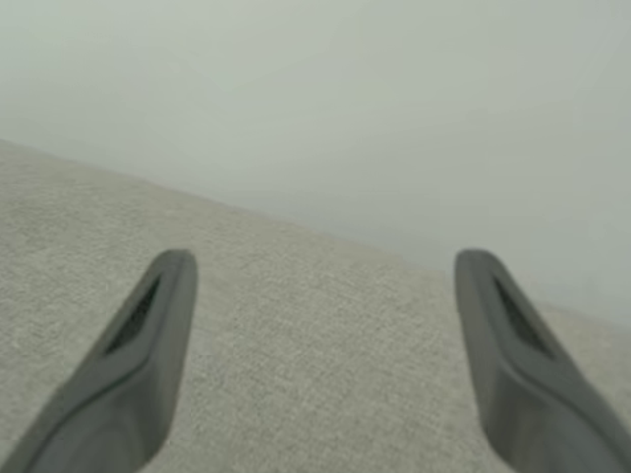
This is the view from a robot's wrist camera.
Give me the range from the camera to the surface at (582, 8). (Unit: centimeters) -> 40.6
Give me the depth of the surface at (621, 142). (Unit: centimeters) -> 41.9
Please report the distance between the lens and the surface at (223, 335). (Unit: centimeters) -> 22.9
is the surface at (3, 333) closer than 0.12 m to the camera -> No.
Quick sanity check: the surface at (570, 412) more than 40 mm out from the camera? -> Yes.
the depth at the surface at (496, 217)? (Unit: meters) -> 0.474
